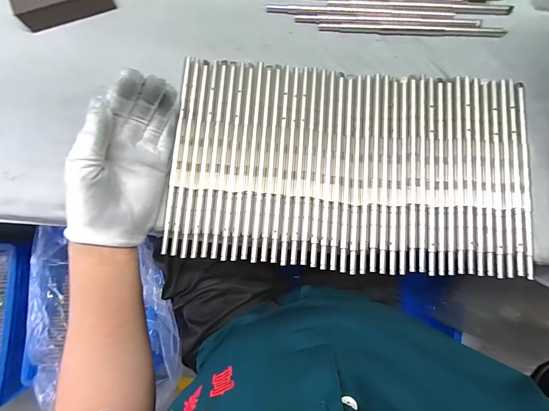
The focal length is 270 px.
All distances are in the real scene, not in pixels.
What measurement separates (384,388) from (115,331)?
0.239 m

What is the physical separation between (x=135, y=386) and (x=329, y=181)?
277 mm

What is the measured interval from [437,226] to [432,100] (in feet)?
0.456

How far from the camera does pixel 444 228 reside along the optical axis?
0.928ft

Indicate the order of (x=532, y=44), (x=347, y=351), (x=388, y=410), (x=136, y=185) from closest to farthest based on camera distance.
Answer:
(x=388, y=410)
(x=347, y=351)
(x=136, y=185)
(x=532, y=44)

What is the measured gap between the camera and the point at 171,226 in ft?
0.906

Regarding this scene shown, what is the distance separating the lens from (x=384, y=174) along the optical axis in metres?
0.289

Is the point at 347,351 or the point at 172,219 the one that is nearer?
the point at 347,351

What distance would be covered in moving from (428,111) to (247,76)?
0.203m

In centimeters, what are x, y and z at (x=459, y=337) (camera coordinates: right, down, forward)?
(39.8, 28.4, 58.9)

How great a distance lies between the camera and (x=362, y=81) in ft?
0.995

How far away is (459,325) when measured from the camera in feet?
1.884

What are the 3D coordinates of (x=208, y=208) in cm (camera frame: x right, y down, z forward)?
(-6.8, 0.3, 28.0)

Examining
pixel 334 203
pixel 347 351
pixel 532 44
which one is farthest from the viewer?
pixel 532 44

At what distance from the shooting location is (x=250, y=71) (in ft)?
0.991

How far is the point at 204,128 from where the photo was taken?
29.1 cm

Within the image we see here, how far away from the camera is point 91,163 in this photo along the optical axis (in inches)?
8.57

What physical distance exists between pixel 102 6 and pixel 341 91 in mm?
283

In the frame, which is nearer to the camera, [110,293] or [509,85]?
[110,293]

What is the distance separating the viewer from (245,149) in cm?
28.9

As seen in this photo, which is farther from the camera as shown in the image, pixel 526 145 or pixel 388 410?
pixel 526 145

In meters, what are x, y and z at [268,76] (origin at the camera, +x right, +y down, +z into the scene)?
(-0.007, -0.143, 0.302)

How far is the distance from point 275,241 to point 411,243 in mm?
139
